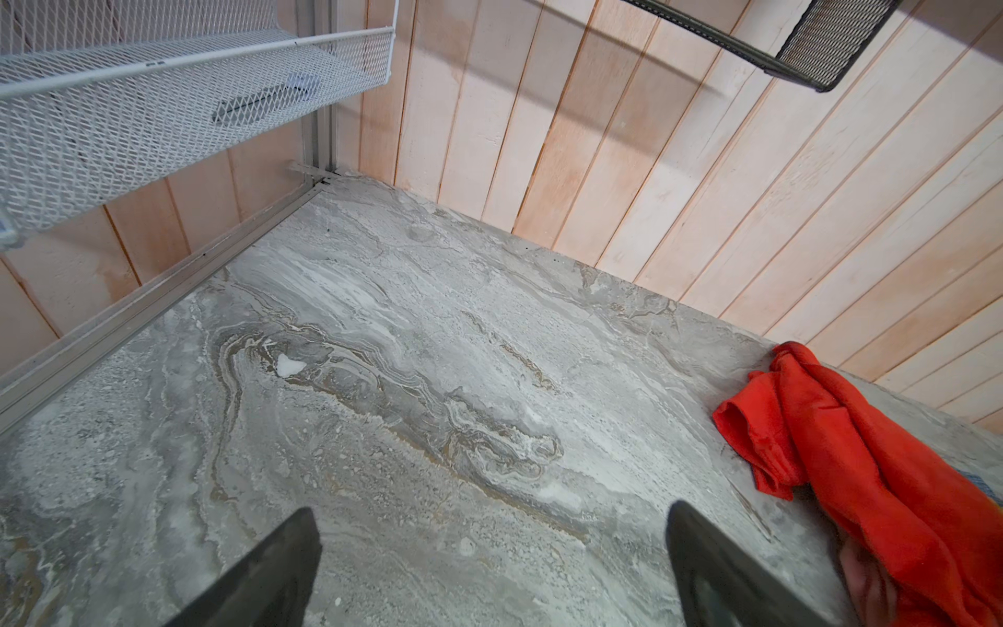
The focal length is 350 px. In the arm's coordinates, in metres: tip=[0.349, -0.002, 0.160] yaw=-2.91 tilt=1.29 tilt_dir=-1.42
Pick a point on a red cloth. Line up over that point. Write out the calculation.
Red cloth: pixel (869, 461)
Going straight down, the gripper lands at: (412, 626)
Gap right in the picture ≈ 0.361 m
Gap up in the picture ≈ 0.104 m
Picture right, in the arm's axes = (cos(yaw), sin(yaw)) = (cos(-2.91), sin(-2.91)) = (-0.973, -0.230)
Picture up, in the arm's axes = (-sin(yaw), cos(yaw)) = (0.230, -0.973)
Move = gap right * picture right + gap up * picture up = 0.361 * (-0.973, -0.230) + 0.104 * (0.230, -0.973) = (-0.327, -0.184) m
New position = tip + move = (0.349, -0.002) + (-0.327, -0.184) = (0.022, -0.186) m
Distance to move = sqrt((-0.327)^2 + (-0.184)^2) = 0.375 m
Lined up before the move (within 0.02 m)? 0.375 >= 0.02, so no
